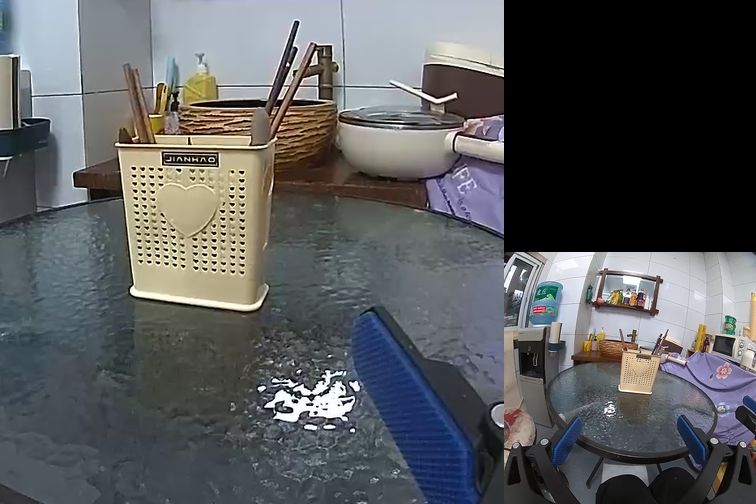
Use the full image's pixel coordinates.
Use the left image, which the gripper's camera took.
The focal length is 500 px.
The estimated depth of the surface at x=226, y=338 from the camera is 42.7 cm.
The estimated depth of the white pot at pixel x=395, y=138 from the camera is 93.6 cm.
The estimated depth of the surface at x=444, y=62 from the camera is 106.7 cm.
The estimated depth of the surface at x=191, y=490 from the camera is 26.0 cm.
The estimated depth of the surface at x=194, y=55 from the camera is 142.0 cm.
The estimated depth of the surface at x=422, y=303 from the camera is 48.7 cm.
